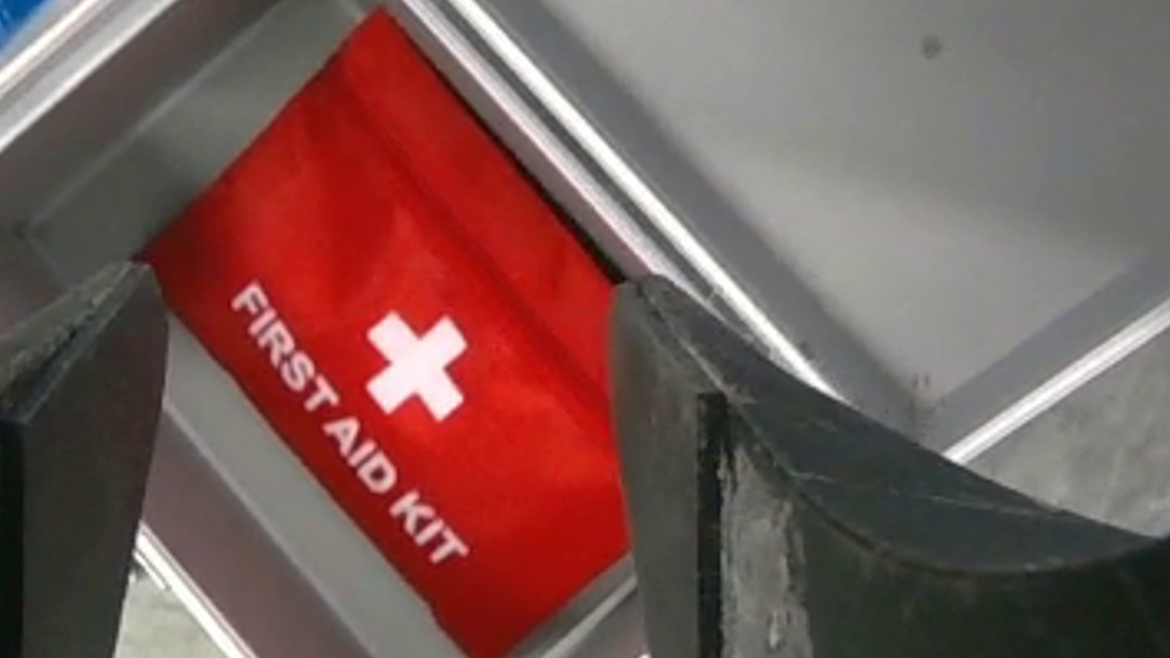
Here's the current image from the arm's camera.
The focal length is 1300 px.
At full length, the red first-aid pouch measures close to 180 mm.
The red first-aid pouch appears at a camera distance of 421 mm.
